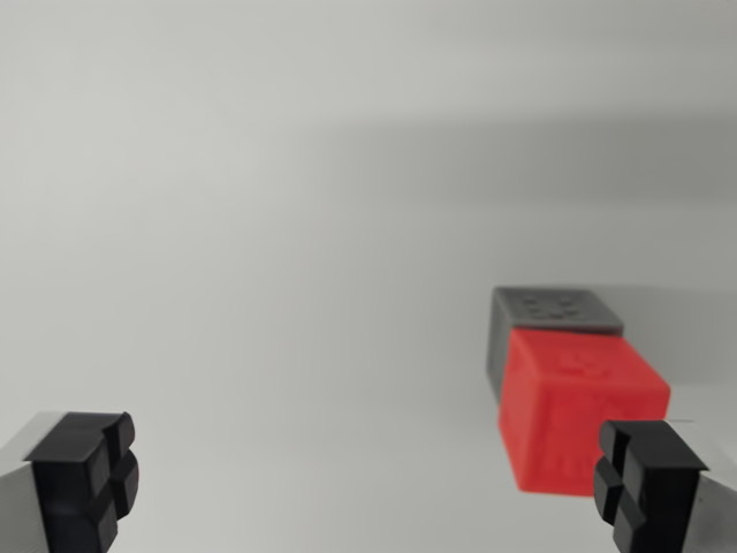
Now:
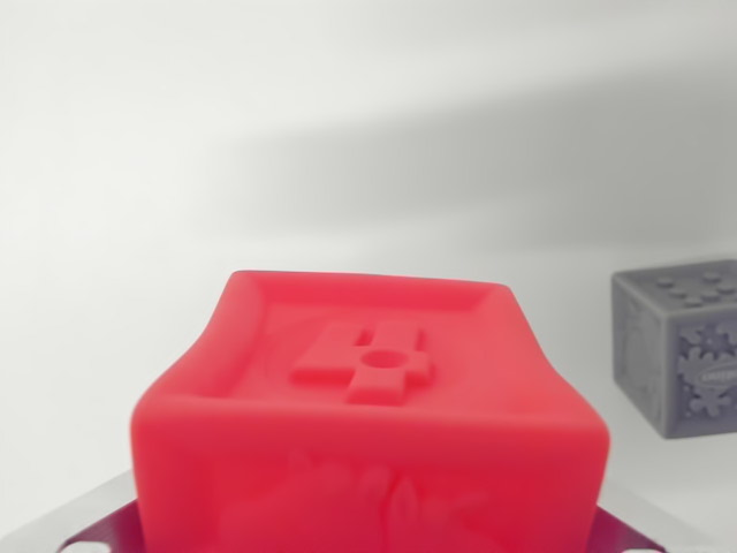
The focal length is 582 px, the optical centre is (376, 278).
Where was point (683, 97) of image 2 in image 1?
[560, 159]
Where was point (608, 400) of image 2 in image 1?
[481, 388]
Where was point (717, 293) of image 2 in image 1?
[563, 312]
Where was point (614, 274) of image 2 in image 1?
[495, 288]
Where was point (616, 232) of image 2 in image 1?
[500, 256]
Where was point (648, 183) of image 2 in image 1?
[528, 222]
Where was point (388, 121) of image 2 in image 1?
[332, 144]
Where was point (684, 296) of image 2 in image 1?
[537, 311]
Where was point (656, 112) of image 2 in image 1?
[539, 168]
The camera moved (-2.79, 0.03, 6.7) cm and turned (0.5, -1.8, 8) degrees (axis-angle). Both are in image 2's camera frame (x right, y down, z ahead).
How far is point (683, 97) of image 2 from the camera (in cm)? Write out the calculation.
Same point in image 1: (560, 159)
Lens distortion: small
Corrected for the turn = (560, 159) rotated by (-0.5, 1.8, -8) degrees = (562, 137)
Shift in x = 562 - 683 = -121 px
Pixels from centre = 562 - 376 = 186 px
Depth = (focal length · move right - pixels from centre · move ahead) / shift = (582 · (-2.79) - 186 · 6.7) / (-121) = (-1623.78 - 1246.2) / (-121) = -2869.98 / (-121) = 23.7 cm
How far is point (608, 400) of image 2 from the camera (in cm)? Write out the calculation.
Same point in image 1: (481, 388)
Lens distortion: small
Corrected for the turn = (481, 388) rotated by (-0.5, 1.8, -8) degrees = (515, 377)
Shift in x = 515 - 608 = -93 px
Pixels from centre = 515 - 376 = 139 px
Depth = (focal length · move right - pixels from centre · move ahead) / shift = (582 · (-2.79) - 139 · 6.7) / (-93) = (-1623.78 - 931.3) / (-93) = -2555.08 / (-93) = 27.5 cm
